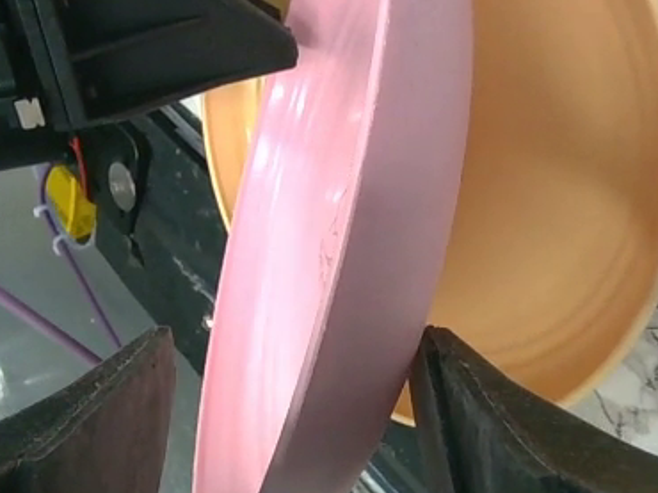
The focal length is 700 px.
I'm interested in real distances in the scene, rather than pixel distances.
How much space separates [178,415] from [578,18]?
35.2 cm

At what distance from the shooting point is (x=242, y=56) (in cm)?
24.3

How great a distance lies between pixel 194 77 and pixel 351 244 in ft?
0.501

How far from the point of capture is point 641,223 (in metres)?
0.189

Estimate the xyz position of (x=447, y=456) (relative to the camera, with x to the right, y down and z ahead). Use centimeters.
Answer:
(2.0, 3.5, 11.6)

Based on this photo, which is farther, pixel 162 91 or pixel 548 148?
pixel 162 91

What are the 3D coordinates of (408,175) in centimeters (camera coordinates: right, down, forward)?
(1.3, -1.1, 11.1)

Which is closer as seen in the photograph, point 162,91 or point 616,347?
point 616,347

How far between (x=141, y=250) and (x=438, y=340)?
329 millimetres

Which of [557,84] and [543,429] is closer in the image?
[543,429]

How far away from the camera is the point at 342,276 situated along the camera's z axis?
0.108 m

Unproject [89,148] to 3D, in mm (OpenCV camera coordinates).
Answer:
(-152, -62, 441)

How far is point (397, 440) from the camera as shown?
0.306 m

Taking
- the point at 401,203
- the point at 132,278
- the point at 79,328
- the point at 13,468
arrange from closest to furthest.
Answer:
the point at 13,468
the point at 401,203
the point at 132,278
the point at 79,328

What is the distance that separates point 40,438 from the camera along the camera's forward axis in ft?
0.288

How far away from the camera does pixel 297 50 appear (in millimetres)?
251

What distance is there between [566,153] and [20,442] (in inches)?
6.63

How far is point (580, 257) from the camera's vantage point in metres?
0.208

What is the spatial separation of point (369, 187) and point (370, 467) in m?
0.243

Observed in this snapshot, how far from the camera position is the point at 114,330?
493 millimetres

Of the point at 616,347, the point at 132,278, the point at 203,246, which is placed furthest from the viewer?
the point at 132,278

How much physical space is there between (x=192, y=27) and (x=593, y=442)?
190 mm

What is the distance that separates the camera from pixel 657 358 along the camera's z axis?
8.14 inches
